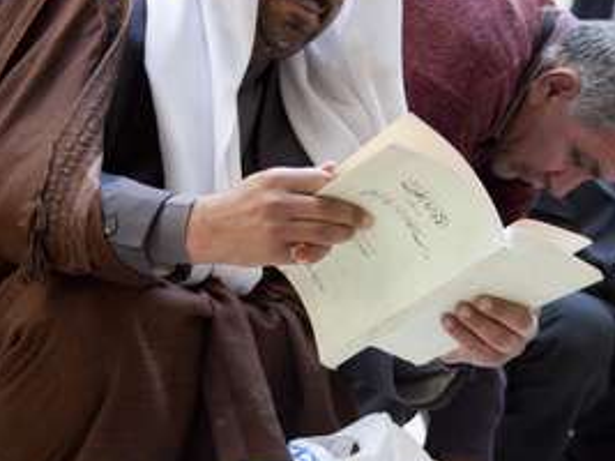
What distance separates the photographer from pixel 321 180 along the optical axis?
3.98 metres

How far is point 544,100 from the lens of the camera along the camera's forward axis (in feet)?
18.6

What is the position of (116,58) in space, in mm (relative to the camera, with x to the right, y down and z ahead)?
(-231, -208, 4363)

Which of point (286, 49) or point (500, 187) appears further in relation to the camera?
point (500, 187)

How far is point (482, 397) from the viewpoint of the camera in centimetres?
573

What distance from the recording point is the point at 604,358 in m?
6.32

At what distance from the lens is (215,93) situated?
14.6ft

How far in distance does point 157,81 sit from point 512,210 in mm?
1476

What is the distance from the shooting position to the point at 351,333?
169 inches

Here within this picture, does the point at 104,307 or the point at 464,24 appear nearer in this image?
the point at 104,307

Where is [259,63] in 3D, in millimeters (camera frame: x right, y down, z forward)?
(-64, -220, 4752)

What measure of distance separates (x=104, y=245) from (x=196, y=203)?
12 centimetres

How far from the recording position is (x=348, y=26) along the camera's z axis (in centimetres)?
489

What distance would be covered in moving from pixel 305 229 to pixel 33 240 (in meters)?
0.34

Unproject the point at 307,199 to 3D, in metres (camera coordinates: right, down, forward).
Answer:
(0.00, -0.03, 3.97)

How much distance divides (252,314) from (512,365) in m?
1.80

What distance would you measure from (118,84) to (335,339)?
422 millimetres

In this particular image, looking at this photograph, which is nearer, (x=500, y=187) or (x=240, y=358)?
(x=240, y=358)

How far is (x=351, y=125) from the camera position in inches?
192

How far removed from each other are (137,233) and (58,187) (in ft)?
0.37

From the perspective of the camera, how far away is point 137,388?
429cm
